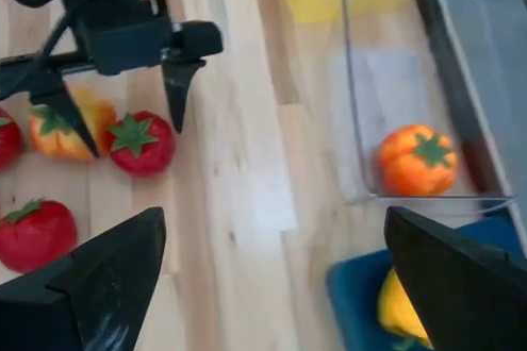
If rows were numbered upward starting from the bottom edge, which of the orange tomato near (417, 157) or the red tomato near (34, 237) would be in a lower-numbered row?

The red tomato.

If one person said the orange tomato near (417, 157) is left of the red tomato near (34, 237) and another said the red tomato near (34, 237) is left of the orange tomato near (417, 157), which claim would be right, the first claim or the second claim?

The second claim.

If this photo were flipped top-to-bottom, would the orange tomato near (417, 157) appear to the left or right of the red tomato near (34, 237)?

Right.

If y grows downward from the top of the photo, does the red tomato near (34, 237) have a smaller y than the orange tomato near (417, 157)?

No.

